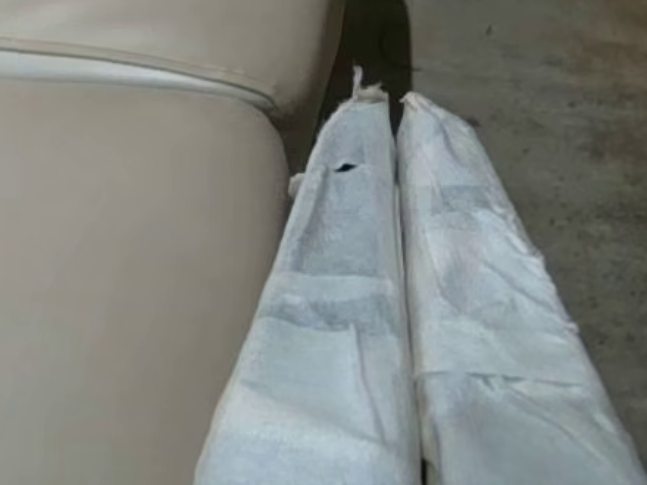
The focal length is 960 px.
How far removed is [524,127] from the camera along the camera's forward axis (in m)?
1.13

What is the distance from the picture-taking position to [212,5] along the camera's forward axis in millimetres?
519

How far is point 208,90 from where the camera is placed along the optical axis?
18.71 inches

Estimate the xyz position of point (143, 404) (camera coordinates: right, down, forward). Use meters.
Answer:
(-0.065, 0.057, 0.342)

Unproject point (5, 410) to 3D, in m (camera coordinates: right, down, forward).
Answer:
(-0.112, 0.059, 0.335)

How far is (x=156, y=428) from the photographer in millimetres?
336

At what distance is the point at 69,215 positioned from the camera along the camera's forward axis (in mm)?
400

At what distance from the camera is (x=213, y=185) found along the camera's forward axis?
424 millimetres

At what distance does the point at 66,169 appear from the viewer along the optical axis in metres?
0.42

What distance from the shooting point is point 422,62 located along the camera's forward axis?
1190 millimetres

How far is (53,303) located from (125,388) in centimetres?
4.9

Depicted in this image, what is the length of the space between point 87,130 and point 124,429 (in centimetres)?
16.3

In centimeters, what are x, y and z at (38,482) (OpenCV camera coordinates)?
(-9.5, 7.9, 31.9)

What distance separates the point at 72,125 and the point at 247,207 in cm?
9.4

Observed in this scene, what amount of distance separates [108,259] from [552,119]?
84.8 cm

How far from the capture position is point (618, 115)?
1152mm
